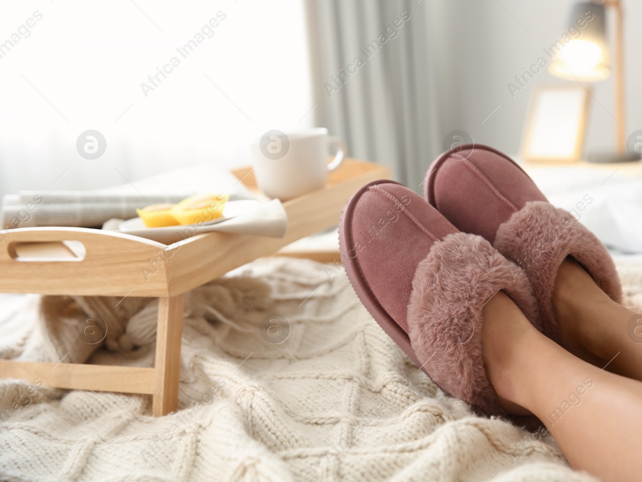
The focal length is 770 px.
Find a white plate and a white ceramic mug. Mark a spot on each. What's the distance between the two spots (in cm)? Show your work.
White plate: at (182, 229), depth ≈ 78.1 cm
White ceramic mug: at (294, 162), depth ≈ 97.8 cm
Difference in the image plane ≈ 12.9 cm
Depth difference = 97.8 - 78.1 = 19.7 cm
Straight-line distance = sqrt(difference in the image plane^2 + depth difference^2) = sqrt(12.9^2 + 19.7^2) = 23.5 cm
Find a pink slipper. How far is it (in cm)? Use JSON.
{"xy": [427, 286], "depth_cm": 71.5}
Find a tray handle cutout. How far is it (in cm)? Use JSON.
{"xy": [47, 250], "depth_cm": 79.7}
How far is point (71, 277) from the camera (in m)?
0.739
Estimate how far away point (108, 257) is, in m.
0.725
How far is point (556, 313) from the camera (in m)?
0.763
